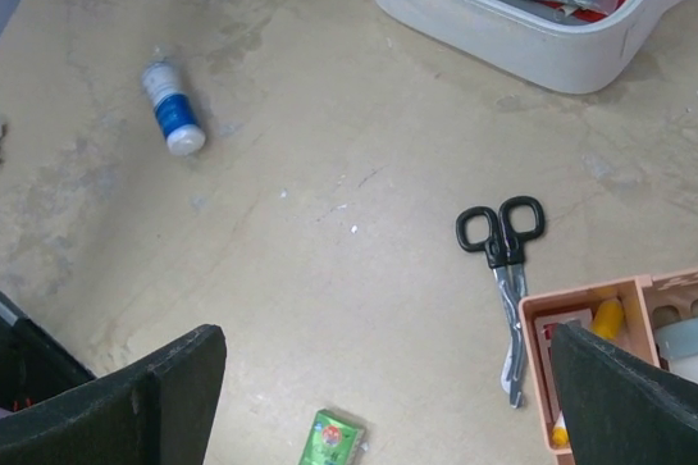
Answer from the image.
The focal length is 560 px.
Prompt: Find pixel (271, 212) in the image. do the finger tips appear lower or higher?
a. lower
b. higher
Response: a.

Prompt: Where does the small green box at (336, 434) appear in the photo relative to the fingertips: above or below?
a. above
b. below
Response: b.

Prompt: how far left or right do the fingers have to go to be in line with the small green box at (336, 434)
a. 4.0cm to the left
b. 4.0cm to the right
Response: a.

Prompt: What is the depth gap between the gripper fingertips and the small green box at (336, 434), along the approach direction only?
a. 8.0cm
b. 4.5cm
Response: a.

